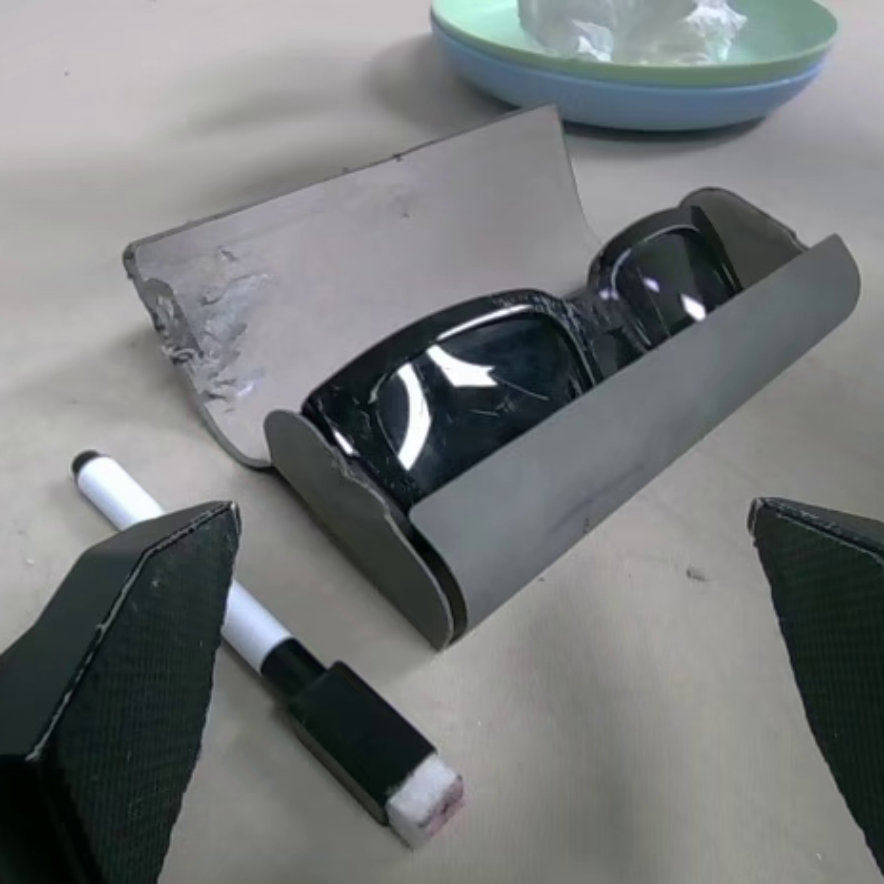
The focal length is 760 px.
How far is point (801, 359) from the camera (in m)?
0.222
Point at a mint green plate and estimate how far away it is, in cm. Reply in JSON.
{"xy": [787, 37], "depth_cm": 37.3}
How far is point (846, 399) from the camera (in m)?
0.209
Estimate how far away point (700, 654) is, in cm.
14.9
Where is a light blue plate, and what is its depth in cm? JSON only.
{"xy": [721, 109], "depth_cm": 31.6}
